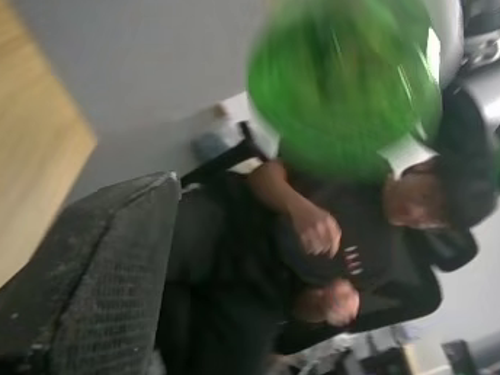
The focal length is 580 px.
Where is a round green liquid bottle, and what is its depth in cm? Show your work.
Location: (345, 64)
Edge pixels: (249, 71), (438, 71)
Size in pixels = 438 - 249 = 189 px
Real size: about 4.7 cm
Depth = focal length * real size / size in pixels = 580 * 4.7 / 189 = 14.4 cm
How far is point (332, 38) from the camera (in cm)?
13.3
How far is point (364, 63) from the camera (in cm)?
13.3
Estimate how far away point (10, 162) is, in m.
0.37
